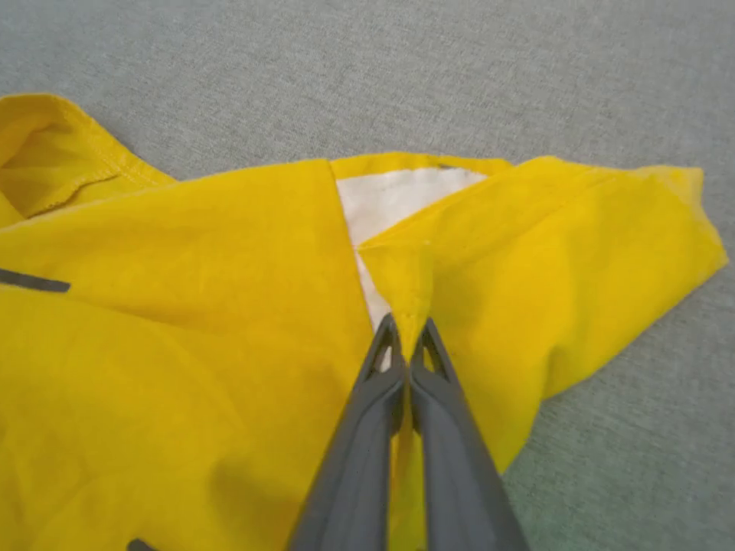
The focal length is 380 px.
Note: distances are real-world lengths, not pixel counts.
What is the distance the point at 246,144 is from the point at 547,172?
118 millimetres

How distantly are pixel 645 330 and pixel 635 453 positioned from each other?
0.126 ft

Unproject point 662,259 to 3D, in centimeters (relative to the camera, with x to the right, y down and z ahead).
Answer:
(9.1, -0.5, 10.7)

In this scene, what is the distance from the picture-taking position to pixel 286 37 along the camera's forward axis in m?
0.187

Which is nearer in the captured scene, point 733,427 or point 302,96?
point 733,427

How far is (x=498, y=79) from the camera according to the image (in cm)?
16.2

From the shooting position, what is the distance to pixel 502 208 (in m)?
0.109

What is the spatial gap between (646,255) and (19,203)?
229 mm

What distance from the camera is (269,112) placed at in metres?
0.166

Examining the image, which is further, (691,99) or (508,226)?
(691,99)

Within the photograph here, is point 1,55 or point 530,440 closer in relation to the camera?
point 530,440

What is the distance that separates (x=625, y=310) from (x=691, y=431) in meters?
0.042

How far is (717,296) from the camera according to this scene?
0.114 m

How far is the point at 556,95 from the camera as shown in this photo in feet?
0.509

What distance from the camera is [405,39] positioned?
0.585 feet

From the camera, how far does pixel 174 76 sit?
18.3cm

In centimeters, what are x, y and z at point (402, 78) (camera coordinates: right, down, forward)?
(1.5, -8.8, 16.7)
